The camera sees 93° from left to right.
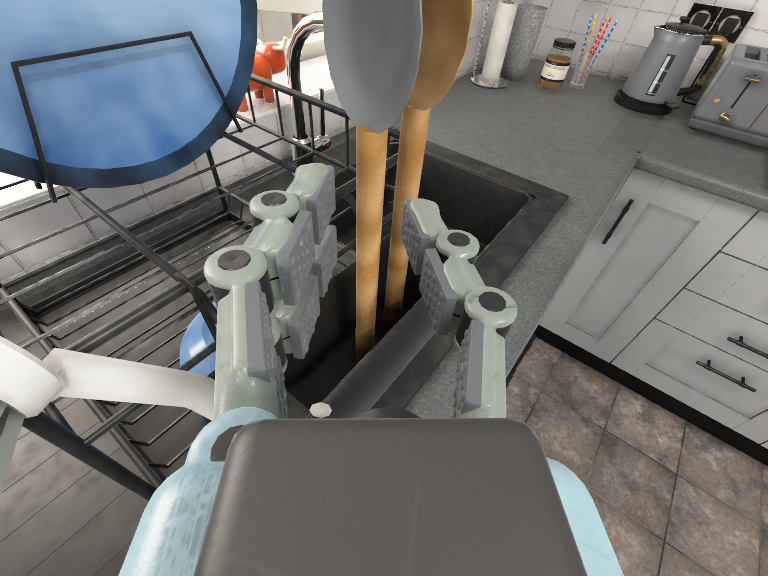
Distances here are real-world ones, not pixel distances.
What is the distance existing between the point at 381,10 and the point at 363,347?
0.767 feet

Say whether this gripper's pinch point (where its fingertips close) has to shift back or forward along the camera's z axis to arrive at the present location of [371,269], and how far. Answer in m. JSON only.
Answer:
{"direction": "forward", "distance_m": 0.101}

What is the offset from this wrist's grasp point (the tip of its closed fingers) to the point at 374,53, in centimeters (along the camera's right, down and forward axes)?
(0.2, -8.3, 2.1)

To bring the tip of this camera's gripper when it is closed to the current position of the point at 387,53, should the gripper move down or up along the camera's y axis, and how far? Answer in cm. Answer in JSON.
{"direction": "up", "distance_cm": 8.1}

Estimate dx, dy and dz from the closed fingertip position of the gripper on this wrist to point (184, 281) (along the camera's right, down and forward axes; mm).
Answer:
(-94, 20, 38)

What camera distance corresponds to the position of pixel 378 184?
0.653ft

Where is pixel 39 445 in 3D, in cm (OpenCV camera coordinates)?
(-36.8, 16.8, 38.7)

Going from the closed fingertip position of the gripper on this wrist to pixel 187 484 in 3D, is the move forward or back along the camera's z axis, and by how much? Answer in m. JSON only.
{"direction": "back", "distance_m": 0.093}

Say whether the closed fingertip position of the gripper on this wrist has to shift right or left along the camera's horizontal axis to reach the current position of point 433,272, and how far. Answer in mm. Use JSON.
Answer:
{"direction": "right", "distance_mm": 21}

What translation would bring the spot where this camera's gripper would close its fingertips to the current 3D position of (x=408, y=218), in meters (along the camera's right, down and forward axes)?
(0.015, -0.003, -0.003)

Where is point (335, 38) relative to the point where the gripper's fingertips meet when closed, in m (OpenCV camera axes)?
(-0.016, -0.090, 0.021)

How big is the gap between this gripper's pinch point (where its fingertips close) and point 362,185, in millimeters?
65

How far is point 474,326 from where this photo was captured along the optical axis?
0.097 metres

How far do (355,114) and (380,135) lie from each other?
0.66 inches

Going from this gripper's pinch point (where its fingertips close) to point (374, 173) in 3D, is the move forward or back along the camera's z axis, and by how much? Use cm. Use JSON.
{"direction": "forward", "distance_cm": 4.9}

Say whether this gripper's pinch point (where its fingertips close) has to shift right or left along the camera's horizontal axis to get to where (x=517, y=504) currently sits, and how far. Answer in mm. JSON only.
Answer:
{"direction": "right", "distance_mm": 17}

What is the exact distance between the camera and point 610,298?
128.8 cm

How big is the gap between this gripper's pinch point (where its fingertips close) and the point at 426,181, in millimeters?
837

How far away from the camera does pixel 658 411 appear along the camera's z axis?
145.8cm
